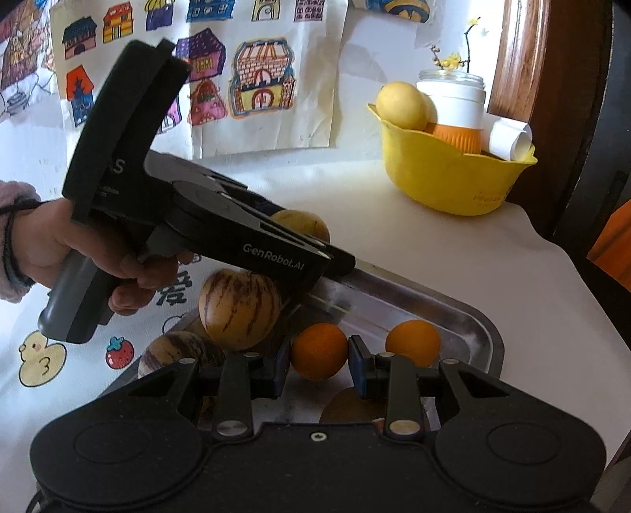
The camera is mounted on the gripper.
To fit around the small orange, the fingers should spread 3 cm.
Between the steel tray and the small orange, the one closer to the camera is the small orange.
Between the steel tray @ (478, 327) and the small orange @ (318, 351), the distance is 13 cm.
